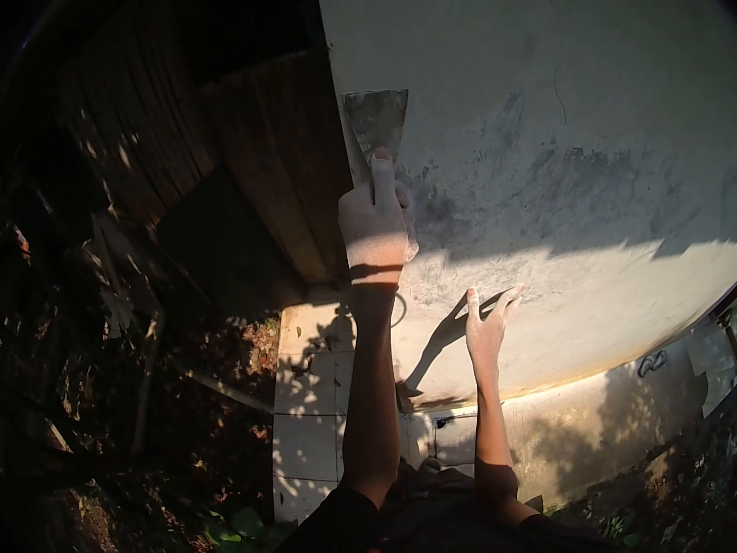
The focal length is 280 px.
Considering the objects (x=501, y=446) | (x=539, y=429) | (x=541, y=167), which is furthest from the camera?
(x=539, y=429)

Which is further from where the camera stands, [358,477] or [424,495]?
[424,495]

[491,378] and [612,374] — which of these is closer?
[491,378]

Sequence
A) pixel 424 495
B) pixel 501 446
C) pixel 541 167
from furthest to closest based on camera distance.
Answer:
1. pixel 424 495
2. pixel 501 446
3. pixel 541 167

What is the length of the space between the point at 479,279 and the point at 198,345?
2362mm

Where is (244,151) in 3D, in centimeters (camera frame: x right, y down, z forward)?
(-59.6, -59.5, 116.8)

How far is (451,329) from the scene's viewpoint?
0.583 metres

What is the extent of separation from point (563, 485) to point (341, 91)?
6.437 feet

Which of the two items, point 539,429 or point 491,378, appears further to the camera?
point 539,429

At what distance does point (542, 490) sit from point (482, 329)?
146.4 centimetres

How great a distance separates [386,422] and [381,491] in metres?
0.114

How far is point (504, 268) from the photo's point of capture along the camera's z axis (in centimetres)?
42.0

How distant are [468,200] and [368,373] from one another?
22.3cm

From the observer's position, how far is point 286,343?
6.102 ft

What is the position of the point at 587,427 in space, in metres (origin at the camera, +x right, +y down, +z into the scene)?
(1.320, 0.925, 1.149)

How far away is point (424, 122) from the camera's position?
234 mm

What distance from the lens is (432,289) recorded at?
1.508 ft

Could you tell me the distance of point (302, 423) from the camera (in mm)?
1498

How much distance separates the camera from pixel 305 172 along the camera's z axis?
127.6 centimetres

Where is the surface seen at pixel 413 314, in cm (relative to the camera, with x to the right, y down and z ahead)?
(8.3, 7.0, 52.3)

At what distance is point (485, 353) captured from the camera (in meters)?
0.404

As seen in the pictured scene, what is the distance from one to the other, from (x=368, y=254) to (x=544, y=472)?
172.0 cm

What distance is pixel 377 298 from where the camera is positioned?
0.741 ft
